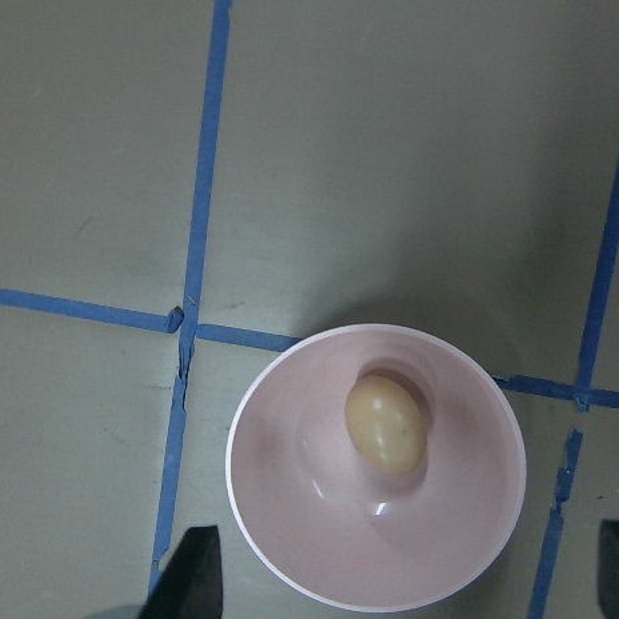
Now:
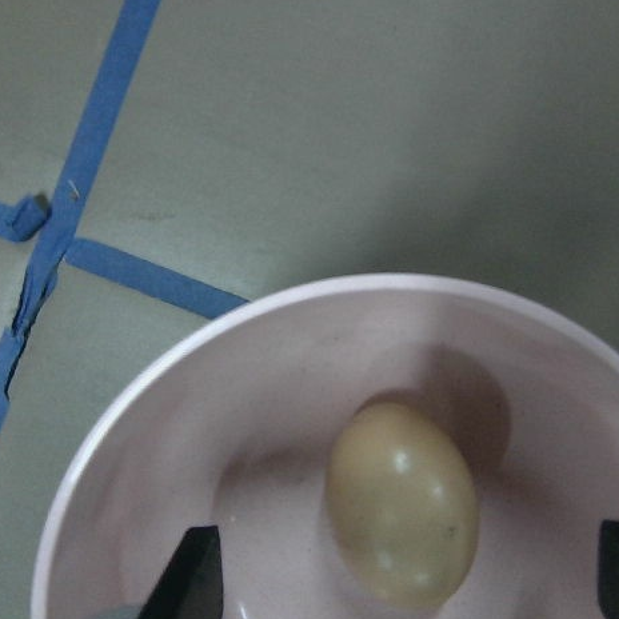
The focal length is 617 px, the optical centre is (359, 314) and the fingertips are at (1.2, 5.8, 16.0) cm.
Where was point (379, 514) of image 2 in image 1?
[373, 431]
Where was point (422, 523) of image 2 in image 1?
[393, 432]
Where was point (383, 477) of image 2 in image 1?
[371, 414]
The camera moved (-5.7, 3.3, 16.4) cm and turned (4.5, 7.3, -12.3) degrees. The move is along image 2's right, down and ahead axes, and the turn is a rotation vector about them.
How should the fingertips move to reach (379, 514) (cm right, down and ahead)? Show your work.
Same point in image 1: (373, 431)
Lens distortion: small
Corrected for the turn = (373, 431) rotated by (-4.5, -7.3, 12.3) degrees = (263, 475)
Parallax in x = 263 - 379 = -116 px
Pixels from centre = 263 - 359 = -96 px
Depth = (focal length * move right - pixels from centre * move ahead) / parallax = (617 * (-5.7) - (-96) * 16.4) / (-116) = (-3516.9 - (-1574.4)) / (-116) = -1942.5 / (-116) = 16.7 cm
Right of the camera = (x - centre x) * depth / focal length = (379 - 359) * 16.7 / 617 = 0.5 cm
Down from the camera = (y - centre y) * depth / focal length = (514 - 314) * 16.7 / 617 = 5.4 cm
Offset = (right, down, depth) - fingertips = (0.5, 5.4, 16.7) - (1.2, 5.8, 16.0) = (-0.7, -0.4, 0.7) cm
Between the fingers? maybe
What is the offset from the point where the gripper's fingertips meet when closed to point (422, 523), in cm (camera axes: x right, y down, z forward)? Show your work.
Same point in image 1: (393, 432)
Lens distortion: small
Corrected for the turn = (393, 432) rotated by (-4.5, -7.3, 12.3) degrees = (283, 479)
Parallax in x = 283 - 422 = -139 px
Pixels from centre = 283 - 359 = -76 px
Depth = (focal length * move right - pixels from centre * move ahead) / parallax = (617 * (-5.7) - (-76) * 16.4) / (-139) = (-3516.9 - (-1246.4)) / (-139) = -2270.5 / (-139) = 16.3 cm
Right of the camera = (x - centre x) * depth / focal length = (422 - 359) * 16.3 / 617 = 1.7 cm
Down from the camera = (y - centre y) * depth / focal length = (523 - 314) * 16.3 / 617 = 5.5 cm
Offset = (right, down, depth) - fingertips = (1.7, 5.5, 16.3) - (1.2, 5.8, 16.0) = (0.5, -0.3, 0.3) cm
Between the fingers? yes
